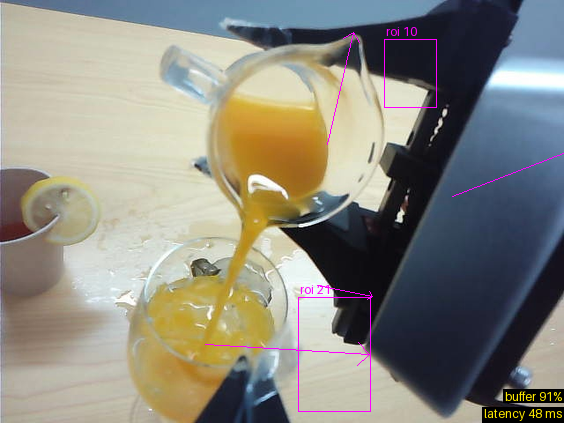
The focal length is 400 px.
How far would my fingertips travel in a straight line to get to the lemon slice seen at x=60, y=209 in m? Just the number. 0.266
